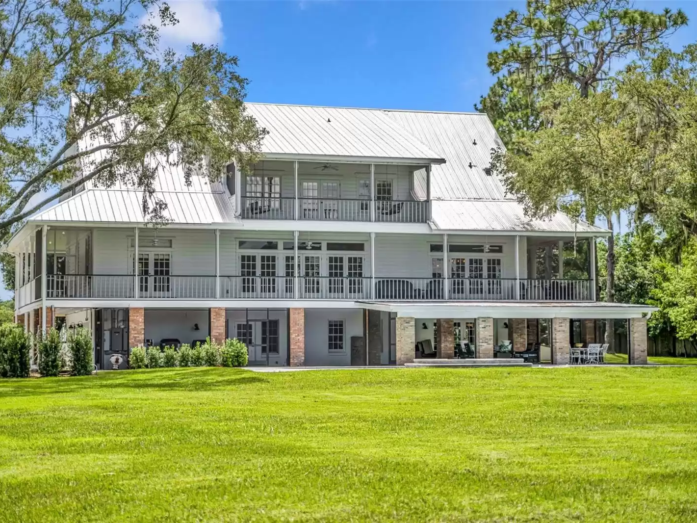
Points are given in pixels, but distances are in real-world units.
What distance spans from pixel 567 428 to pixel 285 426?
142 inches

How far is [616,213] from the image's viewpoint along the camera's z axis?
29.5 metres

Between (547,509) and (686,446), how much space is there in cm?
379

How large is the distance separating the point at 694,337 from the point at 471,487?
37.2 meters

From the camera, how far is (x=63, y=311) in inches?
1401

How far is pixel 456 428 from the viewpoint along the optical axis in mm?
12487

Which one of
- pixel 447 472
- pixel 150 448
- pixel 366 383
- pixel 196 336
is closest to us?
pixel 447 472

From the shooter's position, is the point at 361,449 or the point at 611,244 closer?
the point at 361,449

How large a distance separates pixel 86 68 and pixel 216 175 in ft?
15.2

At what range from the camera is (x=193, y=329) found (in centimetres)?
3308

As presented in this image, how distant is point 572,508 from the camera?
7.69 meters

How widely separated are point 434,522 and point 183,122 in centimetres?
1858

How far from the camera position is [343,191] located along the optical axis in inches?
1362

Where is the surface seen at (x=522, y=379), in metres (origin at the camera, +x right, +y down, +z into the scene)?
(3.89, 2.63, 21.99)

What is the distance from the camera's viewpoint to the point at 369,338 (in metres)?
33.4

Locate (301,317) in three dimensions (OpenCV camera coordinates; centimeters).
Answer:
(-149, 180, 3145)

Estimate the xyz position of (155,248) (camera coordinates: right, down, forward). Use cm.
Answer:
(-640, -43, 3258)

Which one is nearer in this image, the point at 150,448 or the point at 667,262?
the point at 150,448

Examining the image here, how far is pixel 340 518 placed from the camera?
7340 mm

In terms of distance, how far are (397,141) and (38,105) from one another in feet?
45.9

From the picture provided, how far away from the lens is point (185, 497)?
315 inches

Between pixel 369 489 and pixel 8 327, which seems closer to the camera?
pixel 369 489

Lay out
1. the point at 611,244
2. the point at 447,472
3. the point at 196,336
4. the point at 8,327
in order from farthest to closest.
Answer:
1. the point at 611,244
2. the point at 196,336
3. the point at 8,327
4. the point at 447,472
